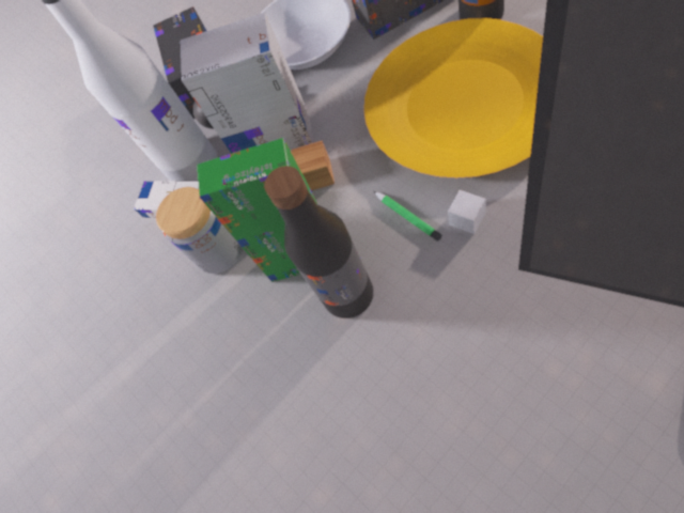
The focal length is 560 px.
Which is closest to the camera between the bottle located at (320, 246) and the block located at (467, 212)? Reply in plain English.
Depth-wise, of the bottle located at (320, 246) and the block located at (467, 212), the nearer is the bottle.

the depth at the cube located at (314, 165)? Reply in plain English.
The depth of the cube located at (314, 165) is 67.7 centimetres.

Pixel (26, 127) or the jar located at (197, 231): which one is farther away from the camera? Reply in plain English.
Of pixel (26, 127) and the jar located at (197, 231), the camera is farther from pixel (26, 127).

What's the distance to pixel (574, 245) from the camera position? Reply in plain English.
The picture puts pixel (574, 245) at a depth of 41.3 centimetres.

